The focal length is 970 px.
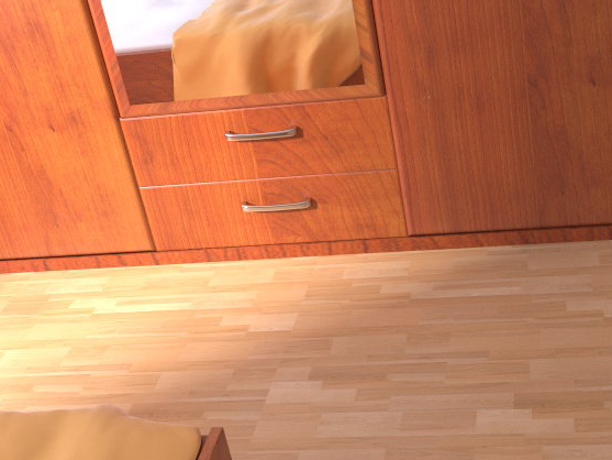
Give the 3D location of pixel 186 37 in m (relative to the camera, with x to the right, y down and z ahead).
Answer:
(-0.28, -0.45, 2.32)

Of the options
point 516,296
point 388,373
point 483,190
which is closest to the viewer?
point 388,373

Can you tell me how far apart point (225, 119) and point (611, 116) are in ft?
3.05

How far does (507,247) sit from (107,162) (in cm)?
104

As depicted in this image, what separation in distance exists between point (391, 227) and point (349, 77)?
16.4 inches

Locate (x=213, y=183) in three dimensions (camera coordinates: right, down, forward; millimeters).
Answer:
(-235, -120, 2517)

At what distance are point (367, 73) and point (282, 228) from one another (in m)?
0.50

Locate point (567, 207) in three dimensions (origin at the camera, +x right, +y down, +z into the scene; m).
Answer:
(0.64, -0.05, 2.34)

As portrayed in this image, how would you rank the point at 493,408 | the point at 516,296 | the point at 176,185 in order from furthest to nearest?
the point at 176,185 → the point at 516,296 → the point at 493,408

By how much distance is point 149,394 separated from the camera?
85.1 inches

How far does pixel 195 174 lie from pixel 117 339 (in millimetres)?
455

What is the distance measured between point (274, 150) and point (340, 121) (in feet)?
0.62

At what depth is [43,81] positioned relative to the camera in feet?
8.08

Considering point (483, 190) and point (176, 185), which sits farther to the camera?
point (176, 185)

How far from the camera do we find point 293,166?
8.02ft

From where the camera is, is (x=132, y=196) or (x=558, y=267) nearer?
(x=558, y=267)

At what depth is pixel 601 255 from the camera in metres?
2.30

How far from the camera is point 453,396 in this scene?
6.42 ft

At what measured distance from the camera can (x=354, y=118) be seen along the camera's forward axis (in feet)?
7.69

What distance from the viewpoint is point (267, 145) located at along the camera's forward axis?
2432mm

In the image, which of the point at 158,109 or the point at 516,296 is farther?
the point at 158,109

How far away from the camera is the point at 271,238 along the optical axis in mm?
2564

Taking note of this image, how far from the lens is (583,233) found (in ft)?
7.75
